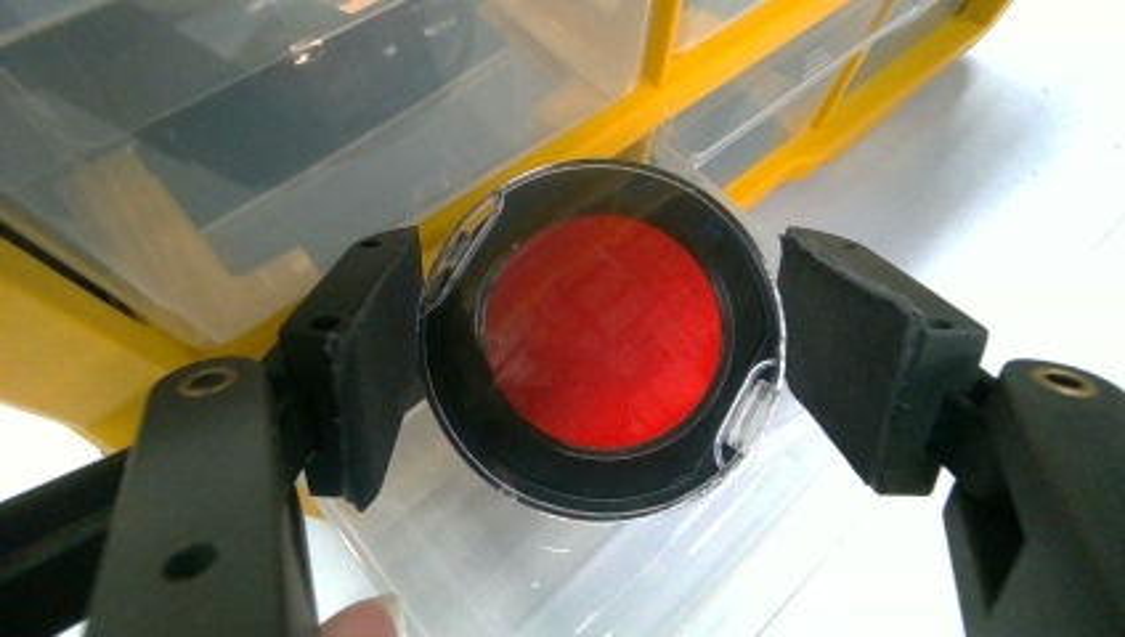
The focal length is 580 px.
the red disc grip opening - 36 millimetres.
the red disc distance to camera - 88 millimetres.
